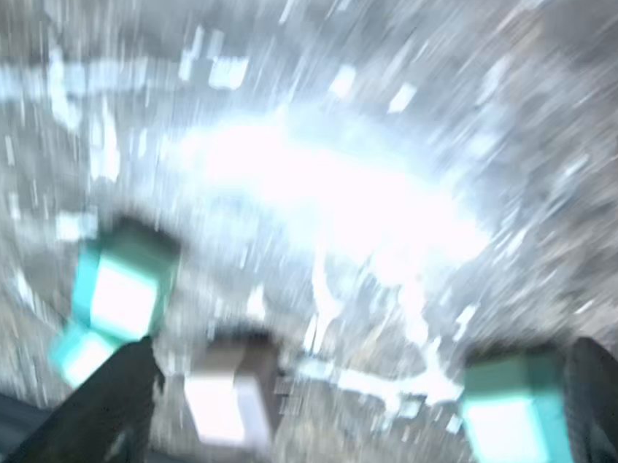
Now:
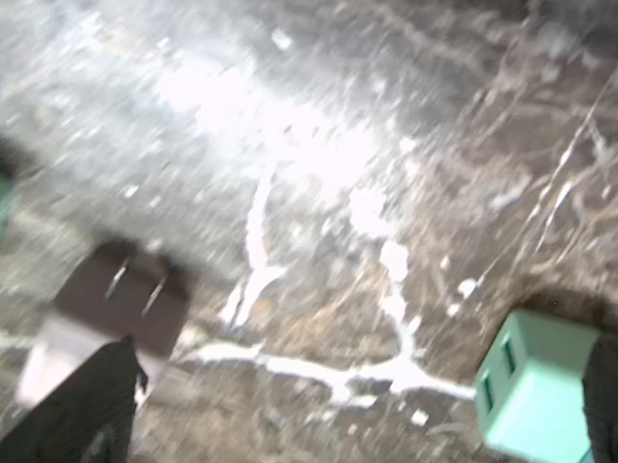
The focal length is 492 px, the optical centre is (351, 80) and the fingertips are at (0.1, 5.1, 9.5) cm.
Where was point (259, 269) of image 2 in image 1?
[324, 311]
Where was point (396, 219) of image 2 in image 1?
[405, 270]
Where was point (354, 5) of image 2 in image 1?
[357, 138]
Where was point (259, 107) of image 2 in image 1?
[310, 203]
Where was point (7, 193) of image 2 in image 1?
[176, 265]
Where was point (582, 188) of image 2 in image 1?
[527, 239]
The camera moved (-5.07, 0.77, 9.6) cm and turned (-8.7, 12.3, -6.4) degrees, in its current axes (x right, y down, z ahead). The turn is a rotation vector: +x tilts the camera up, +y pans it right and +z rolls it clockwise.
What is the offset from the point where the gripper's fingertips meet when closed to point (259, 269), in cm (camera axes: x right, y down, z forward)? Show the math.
Same point in image 1: (324, 311)
Lens distortion: small
With the camera's turn undone = (324, 311) rotated by (8.7, -12.3, 6.4) degrees = (198, 222)
Disparity in x = 198 - 259 = -61 px
Pixels from centre = 198 - 351 = -153 px
Depth = (focal length * move right - pixels from centre * move ahead) / disparity = (492 * (-5.07) - (-153) * 9.6) / (-61) = (-2494.44 - (-1468.8)) / (-61) = -1025.64 / (-61) = 16.8 cm
Right of the camera ~ -3.1 cm
Down from the camera ~ 6.0 cm
From the fingertips = (right, down, depth) - fingertips = (-3.1, 6.0, 16.8) - (0.1, 5.1, 9.5) = (-3.2, 0.9, 7.3) cm
Would closing now pinch that exact spot? no
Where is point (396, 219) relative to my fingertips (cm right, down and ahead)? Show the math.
Same point in image 1: (405, 270)
Lens distortion: small
With the camera's turn undone = (405, 270) rotated by (8.7, -12.3, 6.4) degrees = (282, 188)
Disparity in x = 282 - 396 = -114 px
Pixels from centre = 282 - 351 = -69 px
Depth = (focal length * move right - pixels from centre * move ahead) / disparity = (492 * (-5.07) - (-69) * 9.6) / (-114) = (-2494.44 - (-662.4)) / (-114) = -1832.04 / (-114) = 16.1 cm
Right of the camera ~ 1.5 cm
Down from the camera ~ 4.2 cm
From the fingertips = (right, down, depth) - fingertips = (1.5, 4.2, 16.1) - (0.1, 5.1, 9.5) = (1.4, -0.9, 6.6) cm
Would closing now pinch that exact spot? no
